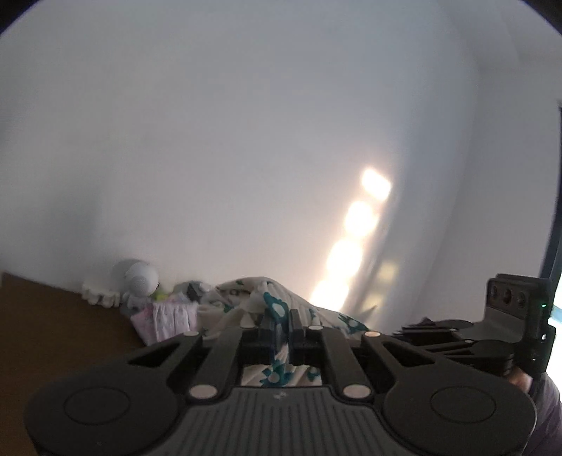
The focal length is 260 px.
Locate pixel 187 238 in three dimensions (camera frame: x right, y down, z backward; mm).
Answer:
(-237, -37, -627)

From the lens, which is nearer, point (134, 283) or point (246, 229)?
point (134, 283)

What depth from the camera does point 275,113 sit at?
60.9 centimetres

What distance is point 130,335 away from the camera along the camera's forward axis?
42.7cm

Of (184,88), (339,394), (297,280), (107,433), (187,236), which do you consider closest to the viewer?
(107,433)

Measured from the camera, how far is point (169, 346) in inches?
3.30

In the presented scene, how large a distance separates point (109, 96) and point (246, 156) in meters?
0.375

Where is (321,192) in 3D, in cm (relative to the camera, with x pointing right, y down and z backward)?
(11.9, -18.1, -76.2)

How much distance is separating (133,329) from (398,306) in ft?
3.816

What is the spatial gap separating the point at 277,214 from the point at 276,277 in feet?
0.644

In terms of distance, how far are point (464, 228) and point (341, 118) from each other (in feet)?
3.054

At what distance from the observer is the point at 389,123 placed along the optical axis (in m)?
0.789

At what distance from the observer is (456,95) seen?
92.5cm

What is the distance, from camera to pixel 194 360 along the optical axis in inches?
3.24

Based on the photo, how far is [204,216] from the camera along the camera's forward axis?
0.629 metres

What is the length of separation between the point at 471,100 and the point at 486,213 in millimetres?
670

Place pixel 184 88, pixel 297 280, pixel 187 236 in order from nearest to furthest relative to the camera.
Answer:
pixel 184 88
pixel 187 236
pixel 297 280

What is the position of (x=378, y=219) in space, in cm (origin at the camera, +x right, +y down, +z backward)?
(35.7, -12.6, -91.7)

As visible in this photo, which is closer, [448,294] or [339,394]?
[339,394]

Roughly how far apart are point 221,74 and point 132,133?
251 mm

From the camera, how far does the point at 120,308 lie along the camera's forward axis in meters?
0.488

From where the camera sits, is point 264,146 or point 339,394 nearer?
point 339,394

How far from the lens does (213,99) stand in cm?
52.5
